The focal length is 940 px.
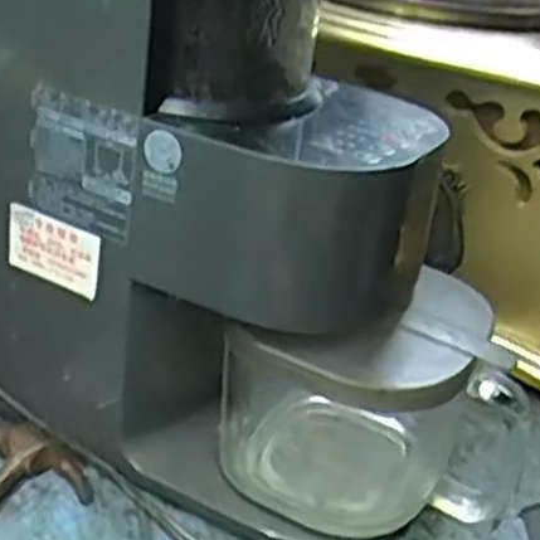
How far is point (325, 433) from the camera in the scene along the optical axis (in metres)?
0.667

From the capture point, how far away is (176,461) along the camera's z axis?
61.4 cm

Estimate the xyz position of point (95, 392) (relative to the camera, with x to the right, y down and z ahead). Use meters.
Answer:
(-0.114, 0.079, 0.621)

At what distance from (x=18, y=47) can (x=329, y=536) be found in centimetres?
34.6

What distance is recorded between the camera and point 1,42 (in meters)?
0.550

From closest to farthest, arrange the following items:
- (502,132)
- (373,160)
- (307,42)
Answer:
(373,160)
(307,42)
(502,132)

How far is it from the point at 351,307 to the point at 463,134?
261 millimetres

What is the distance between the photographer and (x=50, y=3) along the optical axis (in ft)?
1.718

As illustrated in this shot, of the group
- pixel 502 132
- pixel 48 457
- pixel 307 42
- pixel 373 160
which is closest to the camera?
pixel 373 160

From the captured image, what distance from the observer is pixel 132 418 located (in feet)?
2.016

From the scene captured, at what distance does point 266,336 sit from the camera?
536 mm

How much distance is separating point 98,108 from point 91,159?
3.1cm

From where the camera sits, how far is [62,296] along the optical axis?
60.1cm

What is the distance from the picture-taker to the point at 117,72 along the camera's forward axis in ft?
1.694

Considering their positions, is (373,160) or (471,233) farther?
(471,233)

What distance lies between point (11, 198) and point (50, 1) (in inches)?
5.20

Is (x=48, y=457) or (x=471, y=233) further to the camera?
(x=471, y=233)

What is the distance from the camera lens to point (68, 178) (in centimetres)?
56.1

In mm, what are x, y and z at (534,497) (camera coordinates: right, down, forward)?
(185, 159, 672)

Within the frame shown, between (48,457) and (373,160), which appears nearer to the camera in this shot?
(373,160)

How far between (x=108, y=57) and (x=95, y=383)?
0.218 meters

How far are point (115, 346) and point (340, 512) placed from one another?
174 millimetres

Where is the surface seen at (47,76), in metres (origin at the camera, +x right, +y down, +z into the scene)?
(-0.130, -0.113, 0.542)
